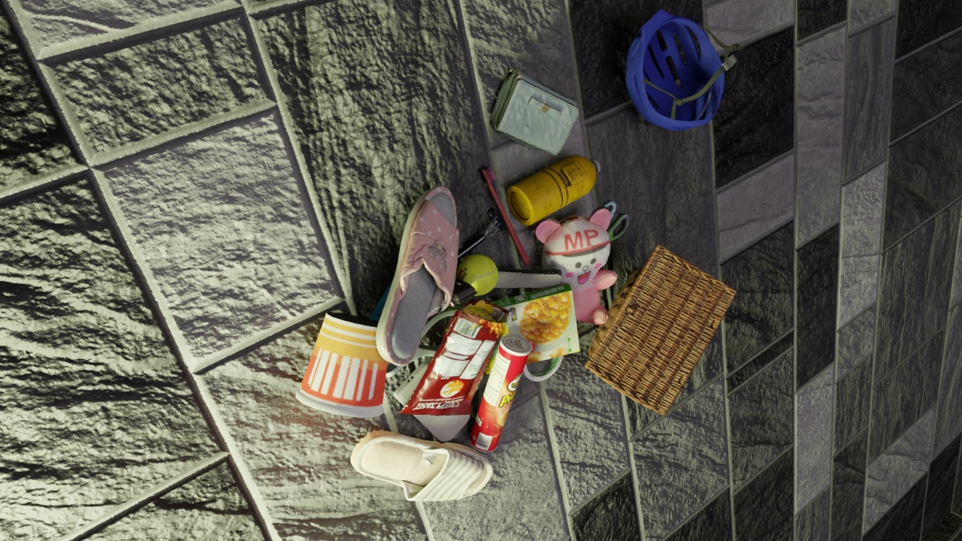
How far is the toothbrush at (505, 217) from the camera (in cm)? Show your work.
Edge pixels: (484, 167), (528, 265)
True span across the line of sight ≈ 17.3 cm
Span in the image = sqrt((528 - 484)^2 + (265 - 167)^2) = 107 px
Focal length ≈ 690 px
Distance = focal length * true span / span in the image = 690 * 17.3 / 107 = 111.6 cm
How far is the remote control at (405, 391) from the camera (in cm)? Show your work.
Edge pixels: (407, 378), (460, 432)
True span across the line of sight ≈ 12.5 cm
Span in the image = sqrt((460 - 407)^2 + (432 - 378)^2) = 76 px
Distance = focal length * true span / span in the image = 690 * 12.5 / 76 = 113.5 cm
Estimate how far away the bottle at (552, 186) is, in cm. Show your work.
Edge pixels: (511, 211), (598, 165)
True span across the line of sight ≈ 16.1 cm
Span in the image = sqrt((598 - 511)^2 + (211 - 165)^2) = 98 px
Distance = focal length * true span / span in the image = 690 * 16.1 / 98 = 113.4 cm
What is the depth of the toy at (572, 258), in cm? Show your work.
Edge pixels: (599, 207), (599, 325)
True span across the line of sight ≈ 20.1 cm
Span in the image = 325 - 207 = 118 px
Distance = focal length * true span / span in the image = 690 * 20.1 / 118 = 117.5 cm
